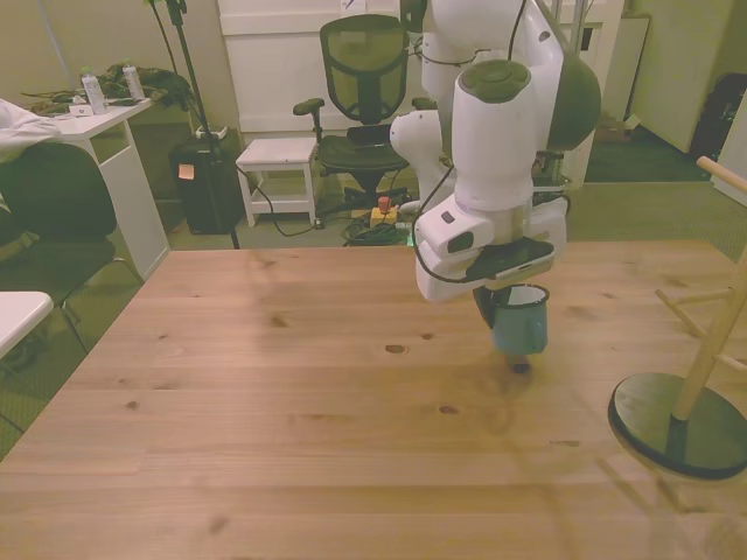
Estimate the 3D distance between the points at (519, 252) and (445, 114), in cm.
19.2
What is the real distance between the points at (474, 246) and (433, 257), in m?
0.048
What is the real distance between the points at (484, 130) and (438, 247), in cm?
13.4
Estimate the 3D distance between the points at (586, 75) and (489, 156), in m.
0.160
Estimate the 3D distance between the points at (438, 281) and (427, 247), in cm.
4.4
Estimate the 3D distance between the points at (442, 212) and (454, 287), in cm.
9.6
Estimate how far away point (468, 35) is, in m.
0.646
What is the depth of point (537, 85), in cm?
50.4
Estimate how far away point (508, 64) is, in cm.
45.0
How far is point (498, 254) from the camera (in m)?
0.566
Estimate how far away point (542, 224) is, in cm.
55.6
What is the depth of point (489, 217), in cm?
49.9
